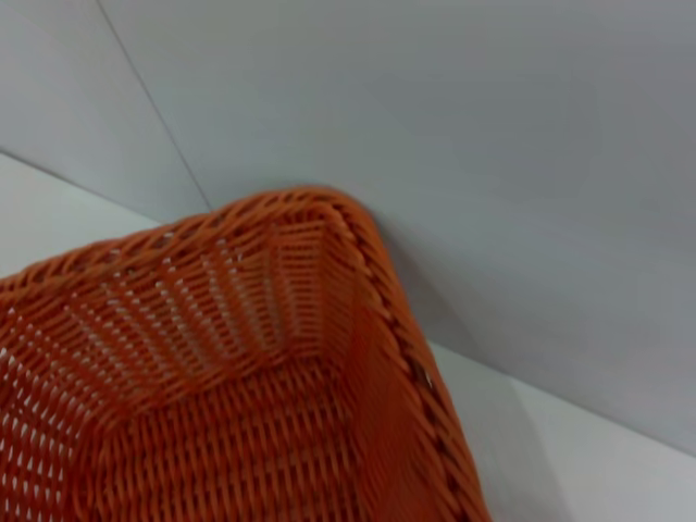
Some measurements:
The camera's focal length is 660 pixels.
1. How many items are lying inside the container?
There are none; it looks empty.
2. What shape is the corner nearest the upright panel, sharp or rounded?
It is rounded.
3. From this vantage point, how far off is the spot at pixel (79, 271)? Use cm.
29.6 cm
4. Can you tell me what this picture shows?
An empty orange-red woven basket sits on a white surface against a plain, pale upright panel.
